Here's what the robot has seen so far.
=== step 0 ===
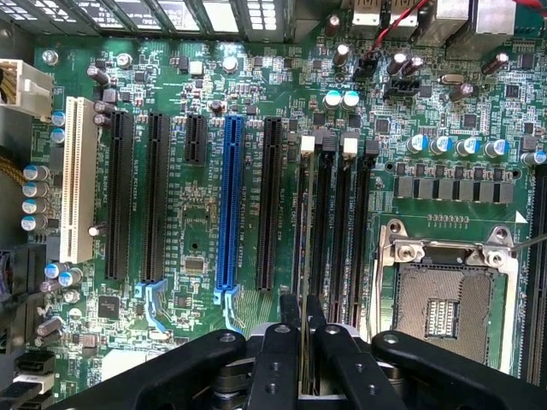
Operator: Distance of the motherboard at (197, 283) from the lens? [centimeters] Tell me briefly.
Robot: It's 18.5 cm away.
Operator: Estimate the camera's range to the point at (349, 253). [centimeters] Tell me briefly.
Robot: That's 17.9 cm.
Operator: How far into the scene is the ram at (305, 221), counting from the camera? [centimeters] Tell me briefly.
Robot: 18.0 cm or so.
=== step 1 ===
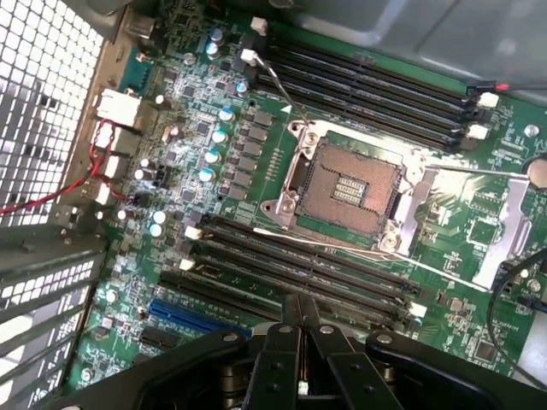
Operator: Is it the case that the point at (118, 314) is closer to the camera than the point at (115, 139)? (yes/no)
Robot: no
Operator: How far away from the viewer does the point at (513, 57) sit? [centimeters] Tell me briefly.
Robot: It's 17.9 cm away.
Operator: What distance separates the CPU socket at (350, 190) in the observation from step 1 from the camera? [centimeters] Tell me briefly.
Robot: 22.1 cm, roughly.
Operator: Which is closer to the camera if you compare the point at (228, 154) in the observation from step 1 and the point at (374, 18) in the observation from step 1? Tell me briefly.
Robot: It's the point at (374, 18) in the observation from step 1.
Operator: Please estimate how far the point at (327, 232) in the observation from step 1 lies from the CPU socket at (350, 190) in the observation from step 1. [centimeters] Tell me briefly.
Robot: 3.1 cm
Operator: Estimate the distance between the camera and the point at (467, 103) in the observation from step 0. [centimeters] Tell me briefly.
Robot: 17.7 cm.
